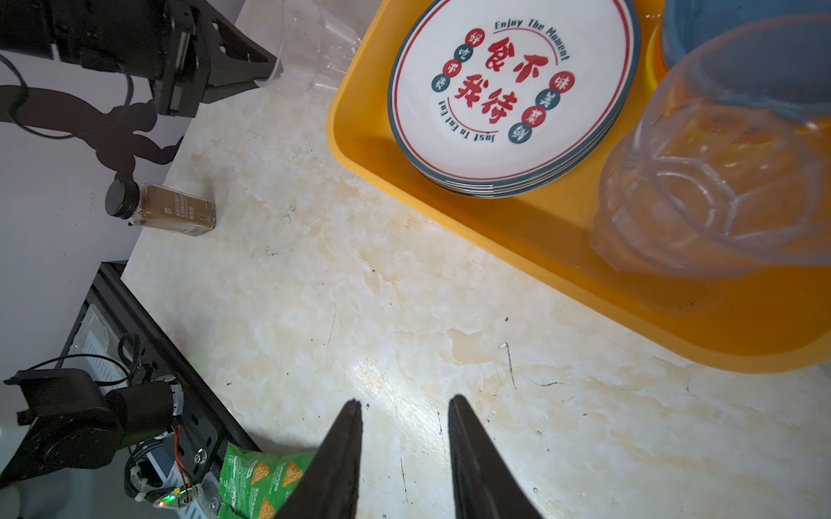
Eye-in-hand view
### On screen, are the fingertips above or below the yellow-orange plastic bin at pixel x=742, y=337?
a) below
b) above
a

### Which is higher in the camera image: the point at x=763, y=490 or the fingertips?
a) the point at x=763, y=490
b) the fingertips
b

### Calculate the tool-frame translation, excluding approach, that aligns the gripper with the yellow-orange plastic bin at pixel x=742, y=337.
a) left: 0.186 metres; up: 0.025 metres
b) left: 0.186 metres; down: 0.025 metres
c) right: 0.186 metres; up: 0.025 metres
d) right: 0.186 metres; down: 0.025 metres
d

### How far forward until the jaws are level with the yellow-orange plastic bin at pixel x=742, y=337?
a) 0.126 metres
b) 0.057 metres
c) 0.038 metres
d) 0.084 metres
b

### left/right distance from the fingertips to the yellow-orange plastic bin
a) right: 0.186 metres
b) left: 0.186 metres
a

